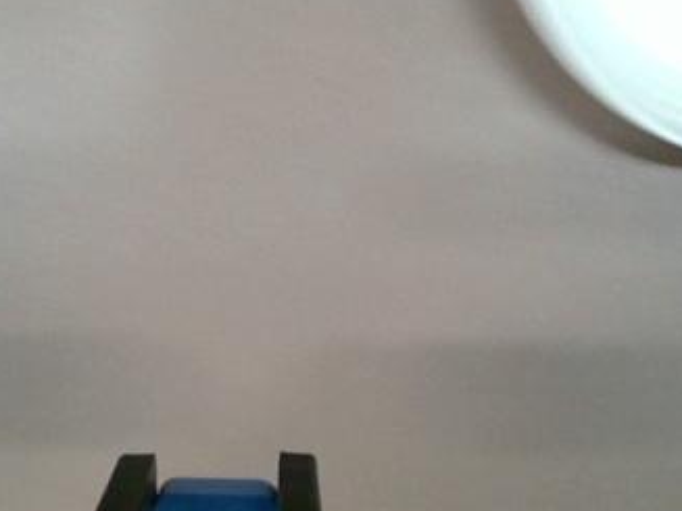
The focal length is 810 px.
1. Where along the depth axis is the surface at 368,220, counting from the camera? Roughly is fine. Reply in plain English.
Maybe 30 cm.
2. Quick one: depth of the surface at 5,474? Roughly is fine. Reply in plain English.
31 cm or so.
3. How far off is the surface at 393,215 from whoever took this picture? Roughly is fine. Reply in plain English.
Roughly 30 cm.
4. How far is the surface at 559,86 from where the picture was taken? Roughly is fine. Reply in plain English.
It's about 30 cm away.
5. The surface at 1,240: less than 48 cm from camera? Return a boolean.
true
